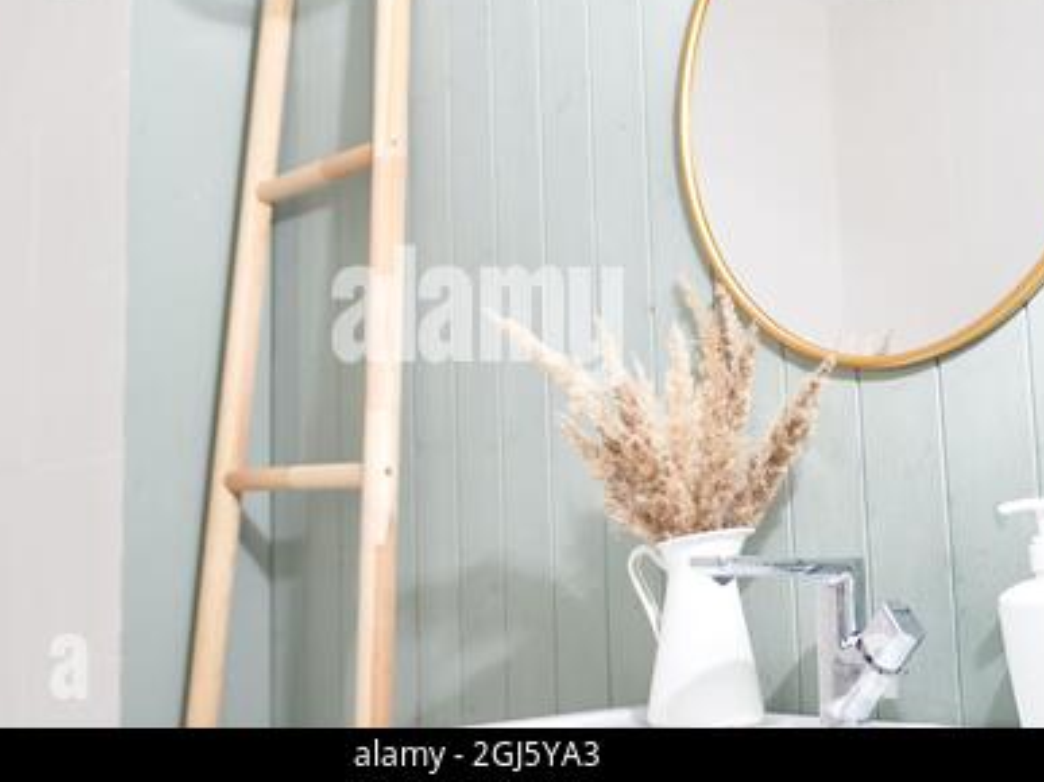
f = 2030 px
The dried pampas grass is roughly 0.31 m across.
The estimated length of the chrome faucet is 0.21 m.
From one end to the other, the white ceramic pitcher is roughly 0.18 m.
The white ceramic pitcher sits 1.86 m from the camera.
From the lens, the dried pampas grass is about 1.88 m away.
